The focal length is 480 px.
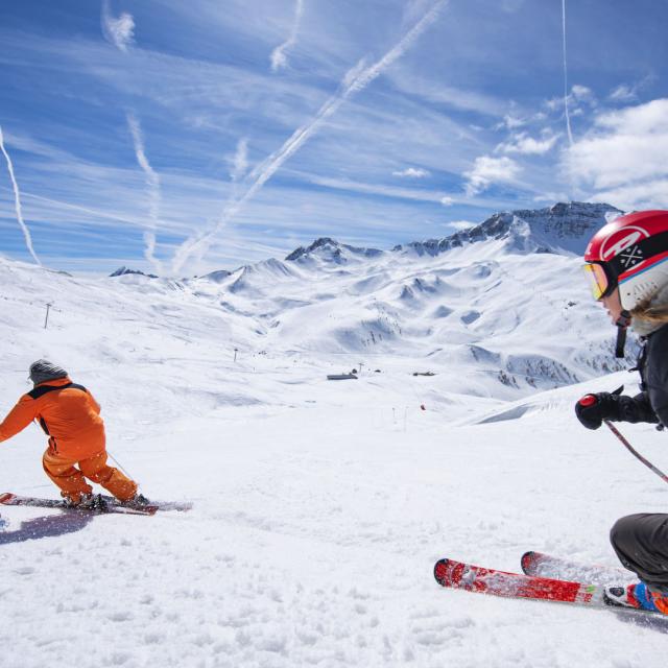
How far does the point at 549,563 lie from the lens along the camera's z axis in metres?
4.09

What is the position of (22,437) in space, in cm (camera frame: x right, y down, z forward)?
(-1271, 424, 1939)

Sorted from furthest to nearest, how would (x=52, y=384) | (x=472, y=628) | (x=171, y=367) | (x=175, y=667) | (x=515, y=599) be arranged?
1. (x=171, y=367)
2. (x=52, y=384)
3. (x=515, y=599)
4. (x=472, y=628)
5. (x=175, y=667)

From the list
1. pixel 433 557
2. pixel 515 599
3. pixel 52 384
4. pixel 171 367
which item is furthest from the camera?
pixel 171 367

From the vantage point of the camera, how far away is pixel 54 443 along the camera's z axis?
235 inches

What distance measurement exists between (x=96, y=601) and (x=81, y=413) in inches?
133

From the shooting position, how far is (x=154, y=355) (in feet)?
200

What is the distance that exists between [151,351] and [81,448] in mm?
62275

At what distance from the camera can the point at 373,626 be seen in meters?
3.02

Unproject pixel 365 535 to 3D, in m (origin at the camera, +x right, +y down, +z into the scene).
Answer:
(0.35, 2.21, 5.21)

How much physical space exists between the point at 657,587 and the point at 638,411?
117cm

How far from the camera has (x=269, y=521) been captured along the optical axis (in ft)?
18.6

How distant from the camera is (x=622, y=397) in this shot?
3.73 meters

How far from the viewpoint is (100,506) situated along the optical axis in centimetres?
601

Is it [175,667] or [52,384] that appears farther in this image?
[52,384]

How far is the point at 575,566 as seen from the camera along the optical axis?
13.2 feet

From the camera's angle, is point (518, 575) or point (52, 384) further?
point (52, 384)

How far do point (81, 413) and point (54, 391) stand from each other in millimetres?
419

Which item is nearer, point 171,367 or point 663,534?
point 663,534

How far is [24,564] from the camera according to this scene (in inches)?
146

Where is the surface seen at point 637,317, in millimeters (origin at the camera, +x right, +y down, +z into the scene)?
(1883, -100, 2953)

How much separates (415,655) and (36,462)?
14.6 metres

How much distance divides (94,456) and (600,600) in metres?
5.80
